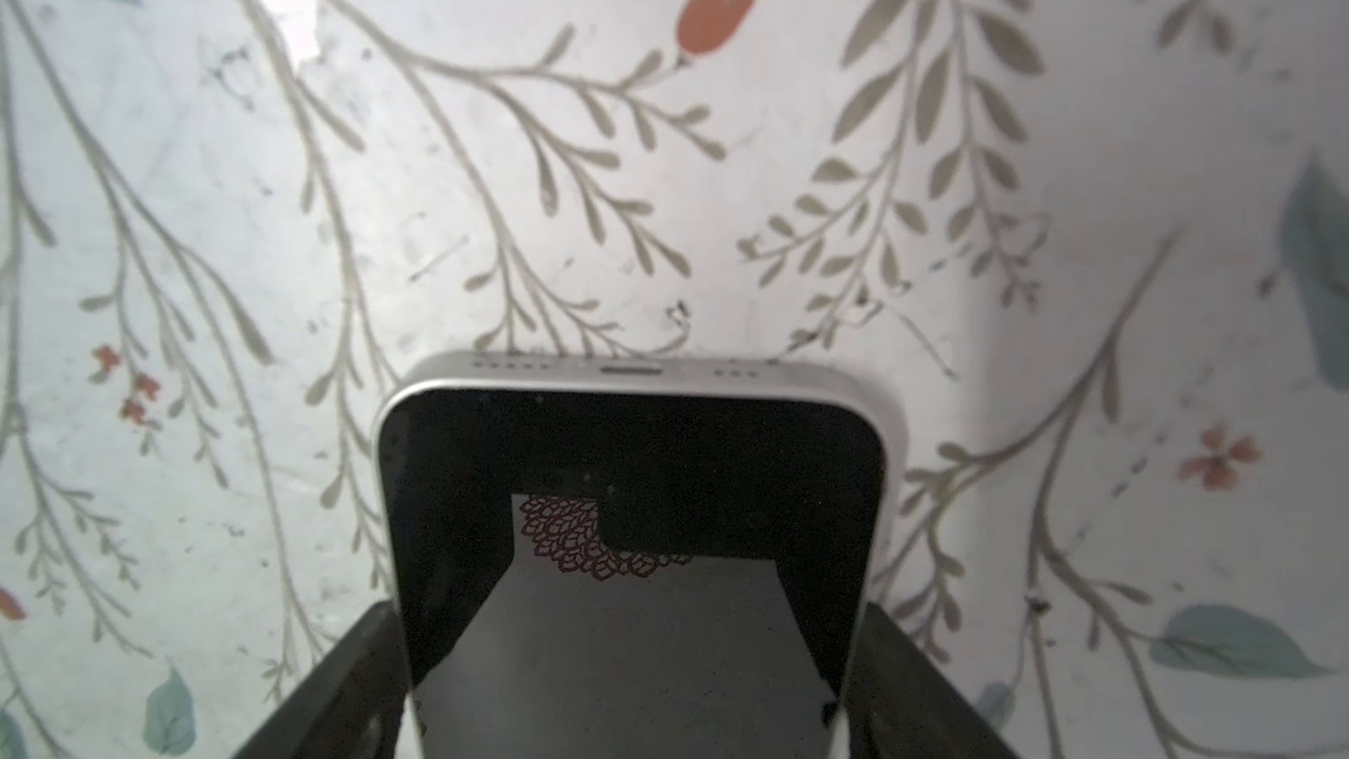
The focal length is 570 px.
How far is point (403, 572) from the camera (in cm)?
8.9
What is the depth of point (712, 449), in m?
0.08
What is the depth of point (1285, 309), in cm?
7.5
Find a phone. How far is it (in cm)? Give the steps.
Pixel: (635, 513)
Opposite edges: (397, 594), (862, 594)
Apparent span = 862 - 397 = 465 px
Real span ≈ 7.2 cm
Distance = focal length * real span / apparent span = 570 * 7.2 / 465 = 8.8 cm
